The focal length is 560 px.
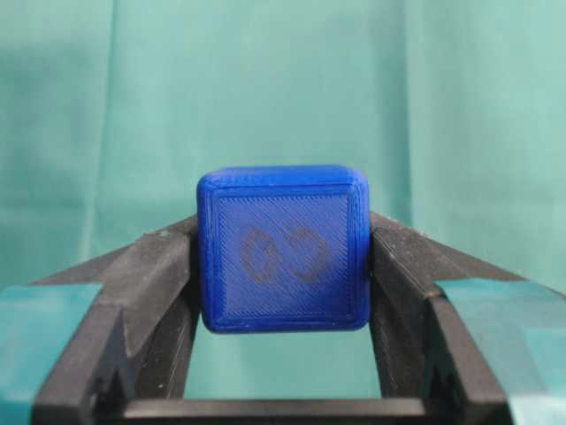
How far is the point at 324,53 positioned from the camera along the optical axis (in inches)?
18.13

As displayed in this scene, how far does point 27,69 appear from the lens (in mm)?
463

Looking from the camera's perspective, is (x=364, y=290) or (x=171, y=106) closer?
(x=364, y=290)

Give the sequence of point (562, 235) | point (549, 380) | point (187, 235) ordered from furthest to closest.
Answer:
point (562, 235), point (187, 235), point (549, 380)

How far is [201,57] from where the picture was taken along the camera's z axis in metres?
0.462

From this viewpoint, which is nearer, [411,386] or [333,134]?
[411,386]

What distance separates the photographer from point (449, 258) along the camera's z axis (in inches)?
4.74

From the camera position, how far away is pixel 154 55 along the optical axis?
463 millimetres

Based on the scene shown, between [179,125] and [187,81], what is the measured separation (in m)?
0.038

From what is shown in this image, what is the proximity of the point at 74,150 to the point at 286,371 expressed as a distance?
0.238m

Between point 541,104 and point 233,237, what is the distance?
392 mm

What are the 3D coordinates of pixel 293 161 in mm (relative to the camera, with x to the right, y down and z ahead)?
(16, -37, 443)

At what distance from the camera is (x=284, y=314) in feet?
0.467

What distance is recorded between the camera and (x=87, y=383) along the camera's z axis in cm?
8.7

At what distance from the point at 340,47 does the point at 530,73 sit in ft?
0.508

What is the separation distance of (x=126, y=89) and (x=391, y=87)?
215mm

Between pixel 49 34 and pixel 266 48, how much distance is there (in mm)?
183

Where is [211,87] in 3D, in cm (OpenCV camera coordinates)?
(-5.0, -9.9, 45.7)

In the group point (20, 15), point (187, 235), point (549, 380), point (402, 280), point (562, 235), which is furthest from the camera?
point (20, 15)

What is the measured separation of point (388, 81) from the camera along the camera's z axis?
0.455 m

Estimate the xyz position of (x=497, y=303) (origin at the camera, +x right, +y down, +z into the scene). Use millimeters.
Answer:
(38, 16, 95)

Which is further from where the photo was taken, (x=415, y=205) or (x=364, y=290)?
(x=415, y=205)

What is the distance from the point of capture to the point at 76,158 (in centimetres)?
44.7
